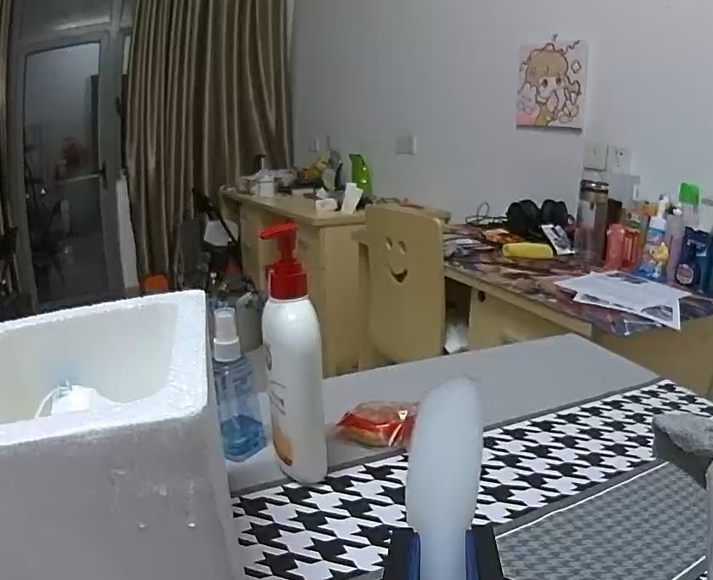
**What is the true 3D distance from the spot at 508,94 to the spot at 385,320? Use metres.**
Just about 0.9 m.

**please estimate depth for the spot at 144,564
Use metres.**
Its depth is about 0.2 m.

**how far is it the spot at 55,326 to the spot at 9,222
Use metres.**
Estimated: 3.5 m.

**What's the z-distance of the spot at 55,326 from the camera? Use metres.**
Somewhere near 0.3 m.

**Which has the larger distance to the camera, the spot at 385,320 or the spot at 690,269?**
The spot at 385,320 is further away.

